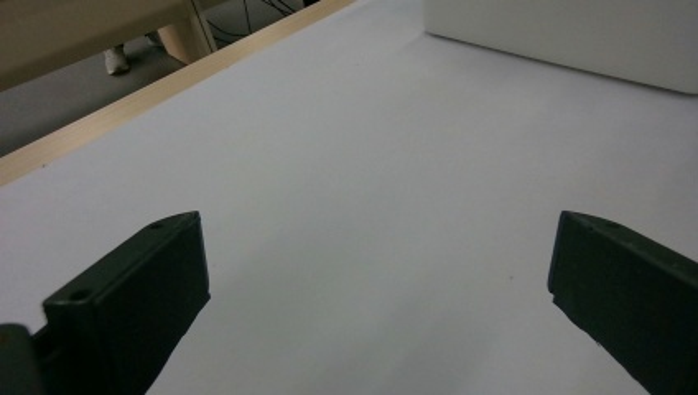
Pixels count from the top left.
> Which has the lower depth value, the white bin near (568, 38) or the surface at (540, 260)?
surface at (540, 260)
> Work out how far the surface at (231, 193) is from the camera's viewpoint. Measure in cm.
26.6
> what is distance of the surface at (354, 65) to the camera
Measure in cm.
37.8
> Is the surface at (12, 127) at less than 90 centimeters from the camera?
no
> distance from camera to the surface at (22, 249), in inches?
9.8
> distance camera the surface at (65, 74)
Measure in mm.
2027
